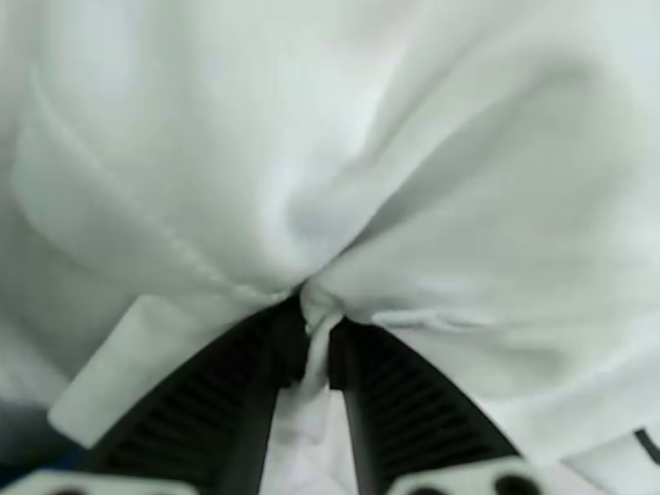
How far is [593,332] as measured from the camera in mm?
161

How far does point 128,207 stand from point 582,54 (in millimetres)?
105

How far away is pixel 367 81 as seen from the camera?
11.8 centimetres

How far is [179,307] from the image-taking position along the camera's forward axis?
0.144 metres

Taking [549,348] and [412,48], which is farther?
[549,348]

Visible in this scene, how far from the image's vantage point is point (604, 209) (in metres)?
0.141

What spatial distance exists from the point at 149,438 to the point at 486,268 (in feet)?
0.302

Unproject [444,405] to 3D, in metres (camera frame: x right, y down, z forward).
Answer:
(0.023, 0.032, 0.112)

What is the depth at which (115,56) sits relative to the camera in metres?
0.106

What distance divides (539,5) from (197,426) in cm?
11.0

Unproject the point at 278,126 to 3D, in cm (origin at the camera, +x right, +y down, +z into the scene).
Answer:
(-1.1, -2.6, 11.6)

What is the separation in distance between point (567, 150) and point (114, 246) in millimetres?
110

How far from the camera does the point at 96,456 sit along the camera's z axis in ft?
0.322

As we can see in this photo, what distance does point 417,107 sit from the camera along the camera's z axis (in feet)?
0.402

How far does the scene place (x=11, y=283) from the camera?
103mm

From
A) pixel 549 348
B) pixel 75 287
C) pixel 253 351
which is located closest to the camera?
pixel 75 287

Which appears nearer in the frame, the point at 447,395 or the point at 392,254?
the point at 447,395

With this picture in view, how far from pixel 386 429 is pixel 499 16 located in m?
0.089

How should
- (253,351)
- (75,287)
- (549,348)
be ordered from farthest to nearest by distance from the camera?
(549,348) → (253,351) → (75,287)

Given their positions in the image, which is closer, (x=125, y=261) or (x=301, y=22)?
(x=301, y=22)

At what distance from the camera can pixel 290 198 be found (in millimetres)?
126

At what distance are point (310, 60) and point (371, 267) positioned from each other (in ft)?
0.181

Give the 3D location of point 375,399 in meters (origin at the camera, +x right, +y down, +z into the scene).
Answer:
(0.010, 0.033, 0.119)
